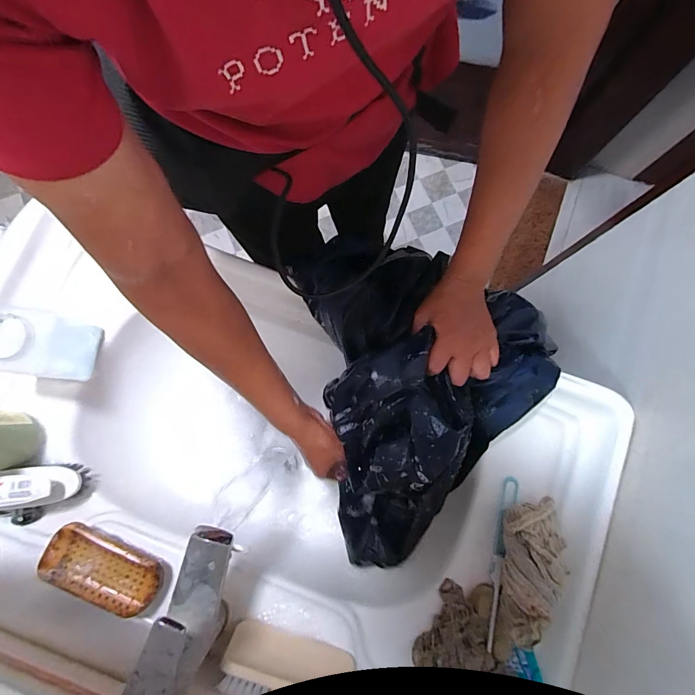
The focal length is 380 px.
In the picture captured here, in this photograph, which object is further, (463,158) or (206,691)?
(463,158)

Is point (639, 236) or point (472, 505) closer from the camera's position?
point (472, 505)

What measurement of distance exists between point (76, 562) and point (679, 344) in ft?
2.447

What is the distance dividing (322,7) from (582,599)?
1.944 ft

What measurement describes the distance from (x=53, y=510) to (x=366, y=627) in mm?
409

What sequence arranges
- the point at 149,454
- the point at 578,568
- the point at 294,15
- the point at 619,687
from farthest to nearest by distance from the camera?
the point at 149,454 > the point at 578,568 > the point at 619,687 > the point at 294,15

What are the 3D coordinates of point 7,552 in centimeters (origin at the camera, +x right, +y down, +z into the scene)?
(-39.1, 23.6, 43.8)

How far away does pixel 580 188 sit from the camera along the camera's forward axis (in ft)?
5.011

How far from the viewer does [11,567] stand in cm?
42.4

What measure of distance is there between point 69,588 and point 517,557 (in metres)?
0.494

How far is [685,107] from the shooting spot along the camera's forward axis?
100.5cm

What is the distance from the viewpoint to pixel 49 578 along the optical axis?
409mm

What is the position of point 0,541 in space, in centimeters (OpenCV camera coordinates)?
(-40.5, 22.7, 44.5)

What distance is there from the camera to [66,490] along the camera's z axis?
44.7 centimetres

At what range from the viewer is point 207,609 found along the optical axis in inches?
13.81

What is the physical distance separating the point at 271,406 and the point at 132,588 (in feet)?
0.824

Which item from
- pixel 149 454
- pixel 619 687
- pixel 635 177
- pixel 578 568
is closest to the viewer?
pixel 619 687

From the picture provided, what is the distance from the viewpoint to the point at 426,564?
49.1 cm

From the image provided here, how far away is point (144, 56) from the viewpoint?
7.61 inches

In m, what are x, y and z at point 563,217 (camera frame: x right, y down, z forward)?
(0.859, -0.518, 1.514)

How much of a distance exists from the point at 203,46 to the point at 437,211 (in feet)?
4.426

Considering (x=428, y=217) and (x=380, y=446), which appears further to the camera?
(x=428, y=217)

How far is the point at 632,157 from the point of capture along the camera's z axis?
1.316 metres
